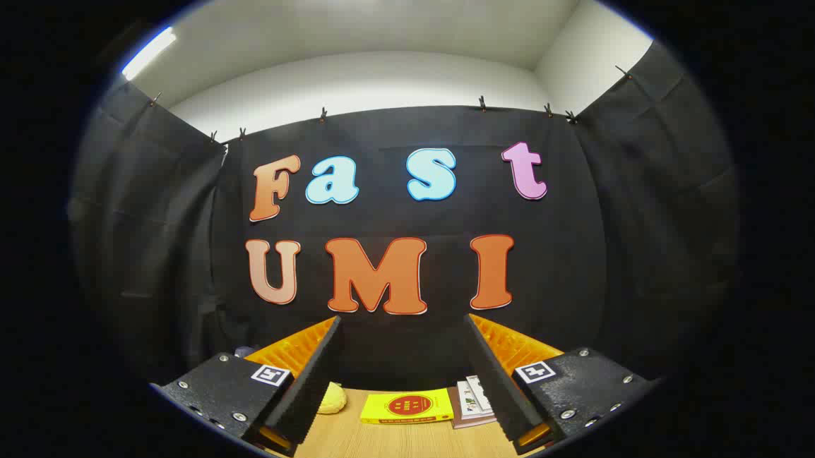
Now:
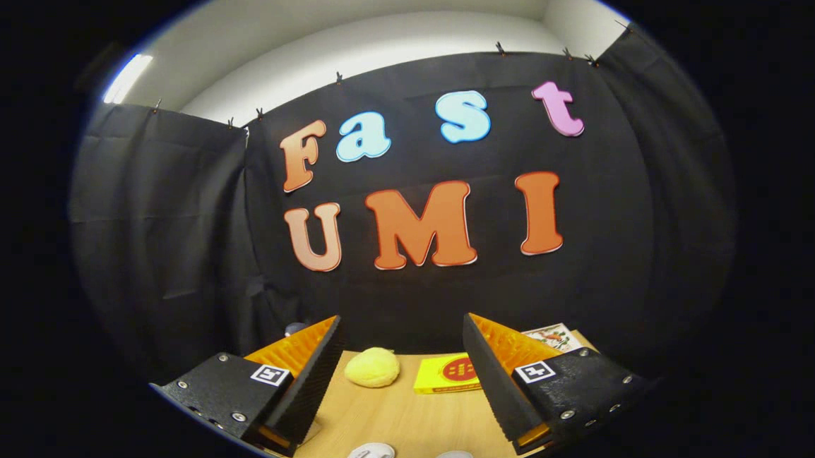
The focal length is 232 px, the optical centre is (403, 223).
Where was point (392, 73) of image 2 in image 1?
[374, 120]
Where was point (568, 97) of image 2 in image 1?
[536, 159]
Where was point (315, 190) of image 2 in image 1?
[279, 225]
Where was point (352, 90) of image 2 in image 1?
[332, 130]
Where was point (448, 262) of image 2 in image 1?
[399, 311]
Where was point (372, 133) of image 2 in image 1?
[342, 179]
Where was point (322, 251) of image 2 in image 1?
[278, 285]
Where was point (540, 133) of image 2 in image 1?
[503, 195]
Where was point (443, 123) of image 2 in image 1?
[411, 179]
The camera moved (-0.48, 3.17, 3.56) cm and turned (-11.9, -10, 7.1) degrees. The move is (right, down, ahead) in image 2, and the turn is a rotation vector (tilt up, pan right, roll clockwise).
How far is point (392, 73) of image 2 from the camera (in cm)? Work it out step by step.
Match in image 1: (374, 120)
Lens distortion: too large to triangulate
Depth ~ 83.1 cm
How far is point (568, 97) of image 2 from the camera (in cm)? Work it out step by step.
Match in image 1: (536, 159)
Lens distortion: too large to triangulate
Depth ~ 64.2 cm
